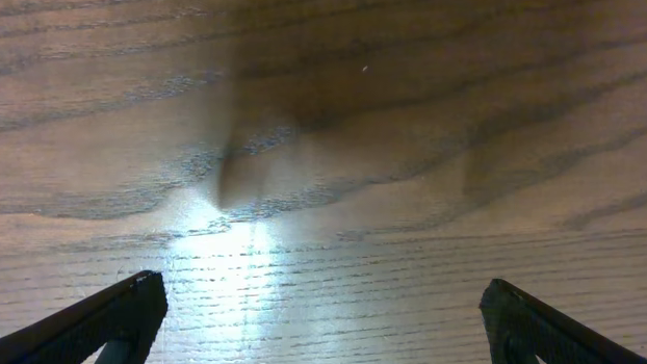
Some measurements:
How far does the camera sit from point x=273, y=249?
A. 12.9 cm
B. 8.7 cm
A. 12.9 cm
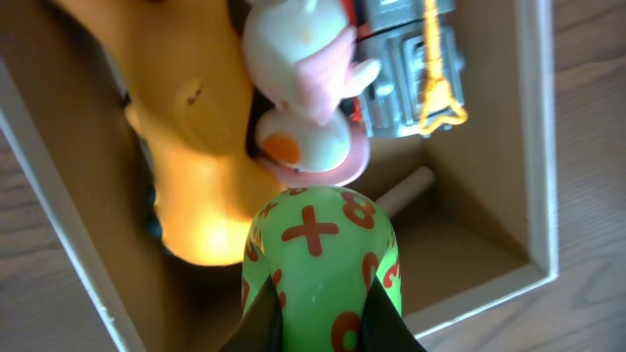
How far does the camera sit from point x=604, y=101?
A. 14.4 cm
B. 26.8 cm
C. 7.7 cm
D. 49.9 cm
B. 26.8 cm
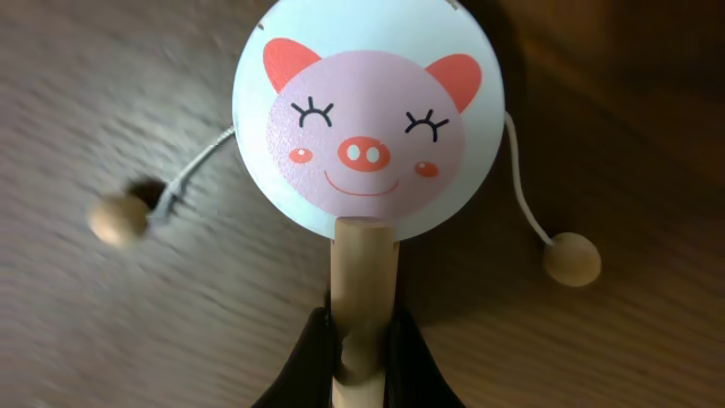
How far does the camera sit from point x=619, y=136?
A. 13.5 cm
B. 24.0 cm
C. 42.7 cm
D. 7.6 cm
D. 7.6 cm
